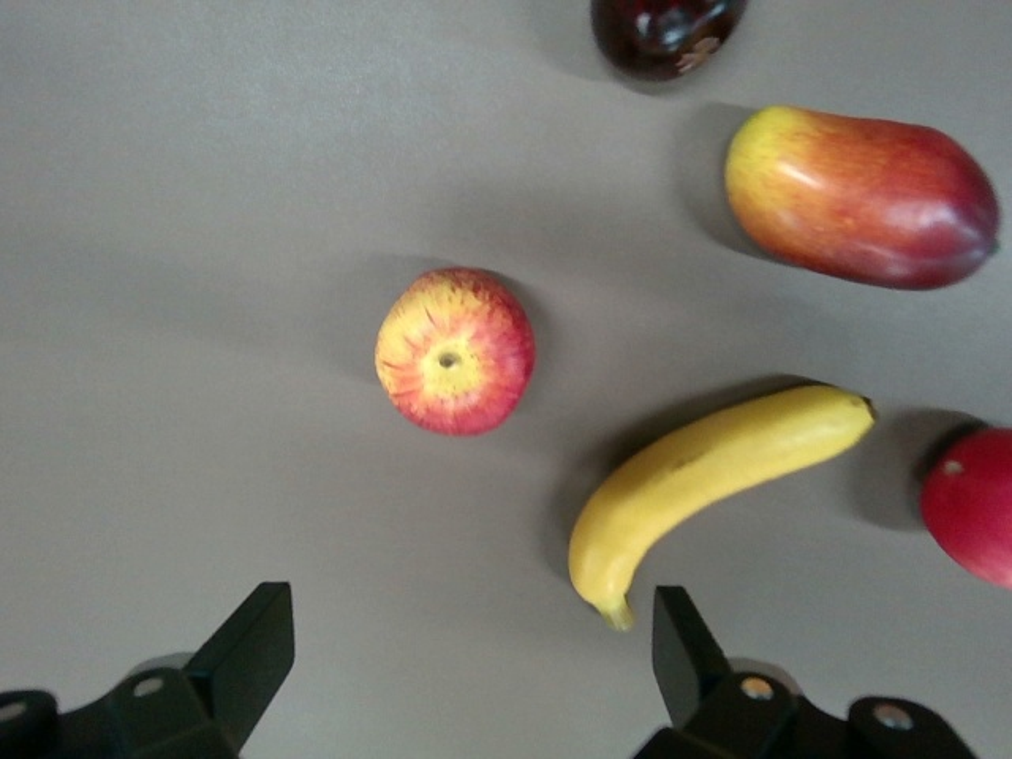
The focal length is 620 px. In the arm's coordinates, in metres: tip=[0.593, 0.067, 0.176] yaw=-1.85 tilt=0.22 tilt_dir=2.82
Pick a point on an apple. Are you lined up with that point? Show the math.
Apple: at (454, 343)
Spot straight below the gripper: (494, 399)
Error right in the picture ~ -0.014 m
Error up in the picture ~ 0.047 m
Picture right, in the arm's axes = (cos(yaw), sin(yaw)) = (cos(-1.85), sin(-1.85)) = (-0.276, -0.961)
Picture up, in the arm's axes = (-sin(yaw), cos(yaw)) = (0.961, -0.276)
Move = error right * picture right + error up * picture up = -0.014 * (-0.276, -0.961) + 0.047 * (0.961, -0.276) = (0.049, 0.000) m
New position = tip + move = (0.593, 0.067) + (0.049, 0.000) = (0.642, 0.067) m
Distance to move = sqrt(0.049**2 + 0.000**2) = 0.049 m
Lined up (within 0.02 m)? 0.049 >= 0.02, so no
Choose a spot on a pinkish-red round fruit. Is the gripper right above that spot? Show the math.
Pinkish-red round fruit: at (968, 483)
Spot straight below the gripper: (494, 399)
Error right in the picture ~ 0.234 m
Error up in the picture ~ -0.033 m
Picture right, in the arm's axes = (cos(yaw), sin(yaw)) = (cos(-1.85), sin(-1.85)) = (-0.276, -0.961)
Picture up, in the arm's axes = (-sin(yaw), cos(yaw)) = (0.961, -0.276)
Move = error right * picture right + error up * picture up = 0.234 * (-0.276, -0.961) + (-0.033) * (0.961, -0.276) = (-0.096, -0.216) m
New position = tip + move = (0.593, 0.067) + (-0.096, -0.216) = (0.497, -0.149) m
Distance to move = sqrt((-0.096)**2 + (-0.216)**2) = 0.236 m
Lined up (within 0.02 m)? 0.236 >= 0.02, so no
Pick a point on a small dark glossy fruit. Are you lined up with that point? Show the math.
Small dark glossy fruit: at (655, 40)
Spot straight below the gripper: (494, 399)
Error right in the picture ~ 0.069 m
Error up in the picture ~ 0.163 m
Picture right, in the arm's axes = (cos(yaw), sin(yaw)) = (cos(-1.85), sin(-1.85)) = (-0.276, -0.961)
Picture up, in the arm's axes = (-sin(yaw), cos(yaw)) = (0.961, -0.276)
Move = error right * picture right + error up * picture up = 0.069 * (-0.276, -0.961) + 0.163 * (0.961, -0.276) = (0.138, -0.111) m
New position = tip + move = (0.593, 0.067) + (0.138, -0.111) = (0.731, -0.044) m
Distance to move = sqrt(0.138**2 + (-0.111)**2) = 0.177 m
Lined up (within 0.02 m)? 0.177 >= 0.02, so no
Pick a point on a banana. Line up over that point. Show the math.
Banana: at (756, 441)
Spot straight below the gripper: (494, 399)
Error right in the picture ~ 0.131 m
Error up in the picture ~ -0.013 m
Picture right, in the arm's axes = (cos(yaw), sin(yaw)) = (cos(-1.85), sin(-1.85)) = (-0.276, -0.961)
Picture up, in the arm's axes = (-sin(yaw), cos(yaw)) = (0.961, -0.276)
Move = error right * picture right + error up * picture up = 0.131 * (-0.276, -0.961) + (-0.013) * (0.961, -0.276) = (-0.049, -0.122) m
New position = tip + move = (0.593, 0.067) + (-0.049, -0.122) = (0.544, -0.055) m
Distance to move = sqrt((-0.049)**2 + (-0.122)**2) = 0.131 m
Lined up before moving (within 0.02 m)? 0.131 >= 0.02, so no
